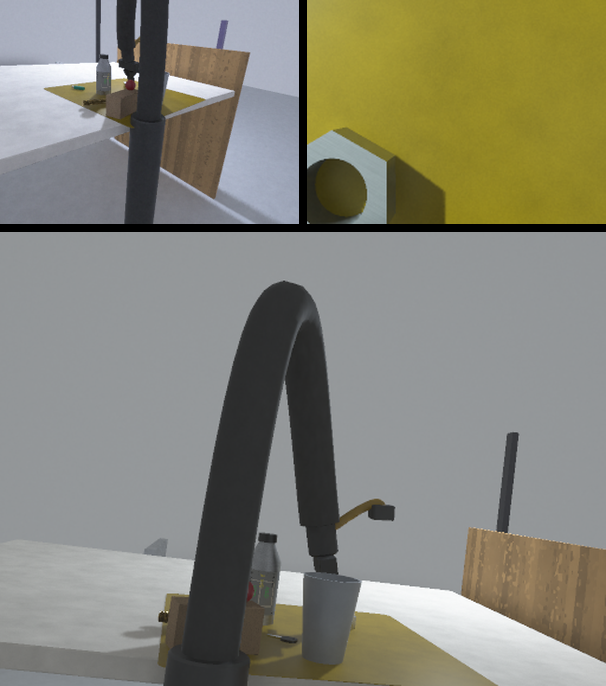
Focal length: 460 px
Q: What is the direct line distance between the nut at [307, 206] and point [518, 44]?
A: 9.9 centimetres.
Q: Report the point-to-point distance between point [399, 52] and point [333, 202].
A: 6.4 centimetres.
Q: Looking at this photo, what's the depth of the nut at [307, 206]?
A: 17.0 centimetres.
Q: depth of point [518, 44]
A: 18.0 centimetres.
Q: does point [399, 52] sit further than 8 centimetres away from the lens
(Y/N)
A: Y.
